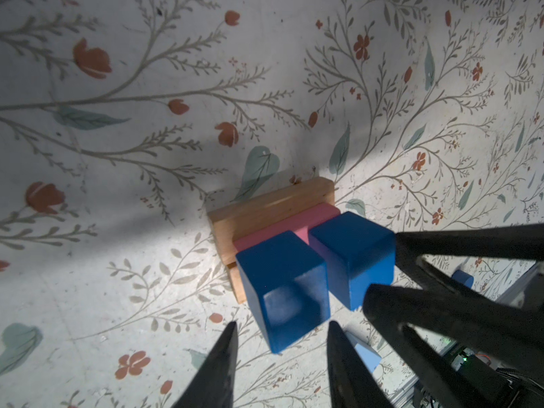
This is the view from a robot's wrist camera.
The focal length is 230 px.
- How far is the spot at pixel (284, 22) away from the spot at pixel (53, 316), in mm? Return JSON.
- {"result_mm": 169}
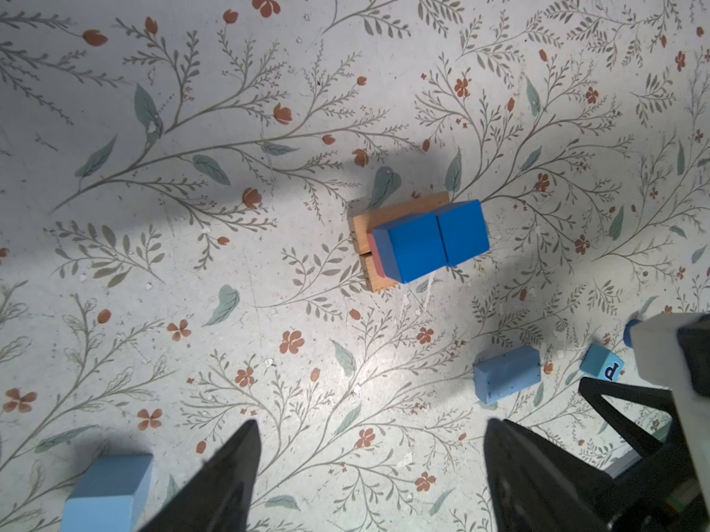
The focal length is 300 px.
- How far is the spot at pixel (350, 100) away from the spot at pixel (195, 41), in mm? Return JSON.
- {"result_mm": 94}
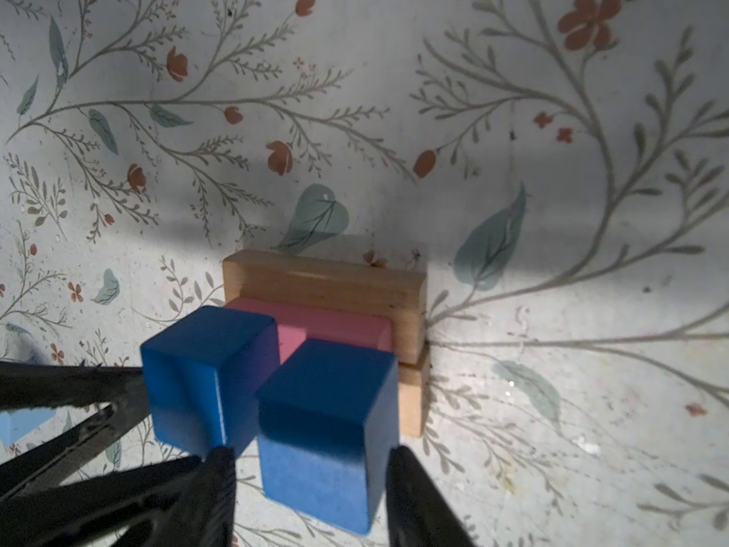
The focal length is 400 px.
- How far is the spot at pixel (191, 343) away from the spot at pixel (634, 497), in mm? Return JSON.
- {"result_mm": 140}
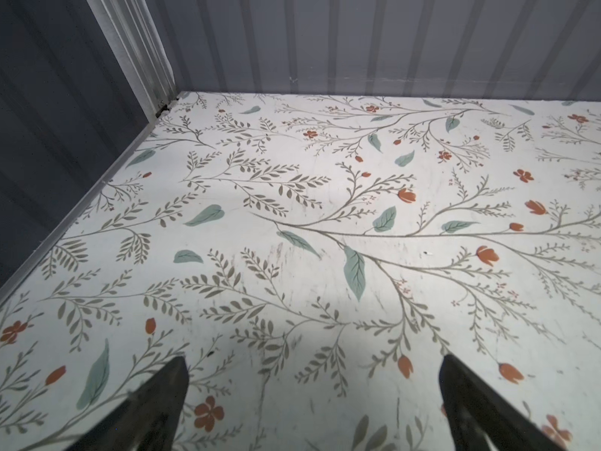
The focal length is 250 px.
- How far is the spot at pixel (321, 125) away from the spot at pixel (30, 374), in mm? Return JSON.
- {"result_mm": 299}
